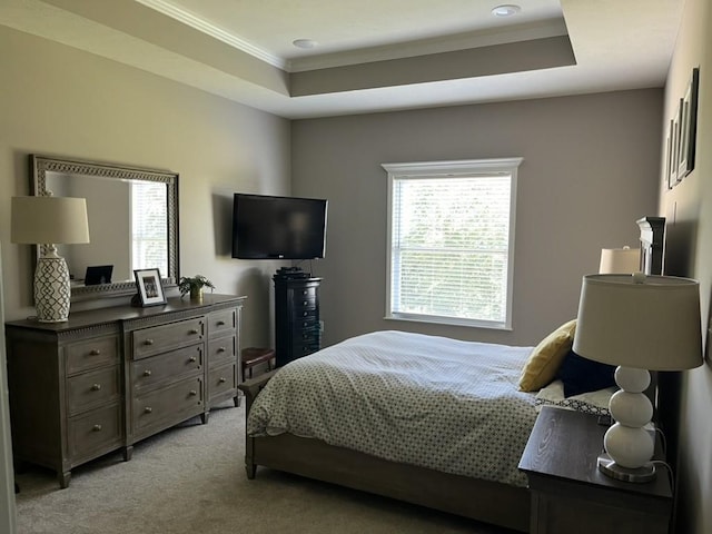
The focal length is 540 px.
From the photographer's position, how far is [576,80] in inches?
164

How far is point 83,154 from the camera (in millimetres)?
3654

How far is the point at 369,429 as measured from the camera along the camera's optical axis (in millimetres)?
2840

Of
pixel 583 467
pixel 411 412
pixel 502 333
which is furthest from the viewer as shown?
pixel 502 333

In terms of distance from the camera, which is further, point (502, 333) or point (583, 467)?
point (502, 333)

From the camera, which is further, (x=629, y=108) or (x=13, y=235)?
(x=629, y=108)

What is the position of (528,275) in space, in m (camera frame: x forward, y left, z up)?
(4.88, -1.58, -0.08)

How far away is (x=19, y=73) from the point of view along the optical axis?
128 inches

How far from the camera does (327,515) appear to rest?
285 cm

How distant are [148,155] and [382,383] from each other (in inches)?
103

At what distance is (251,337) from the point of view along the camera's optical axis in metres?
5.36

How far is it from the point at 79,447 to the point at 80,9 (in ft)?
8.29

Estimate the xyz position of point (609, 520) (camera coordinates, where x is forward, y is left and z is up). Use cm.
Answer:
(173, -82, -82)

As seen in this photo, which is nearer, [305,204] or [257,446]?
[257,446]

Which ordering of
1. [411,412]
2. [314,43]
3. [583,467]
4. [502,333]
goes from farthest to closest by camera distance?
[502,333]
[314,43]
[411,412]
[583,467]

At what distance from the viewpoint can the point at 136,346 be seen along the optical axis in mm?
3473

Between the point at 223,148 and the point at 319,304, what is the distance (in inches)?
75.5

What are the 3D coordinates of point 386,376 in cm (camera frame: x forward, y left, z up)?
(300, -17, -61)

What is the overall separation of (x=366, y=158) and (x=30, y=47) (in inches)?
122

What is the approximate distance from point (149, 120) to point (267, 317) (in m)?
2.29

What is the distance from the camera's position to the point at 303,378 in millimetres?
3100

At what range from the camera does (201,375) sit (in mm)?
4055

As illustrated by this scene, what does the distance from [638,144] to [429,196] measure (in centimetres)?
185
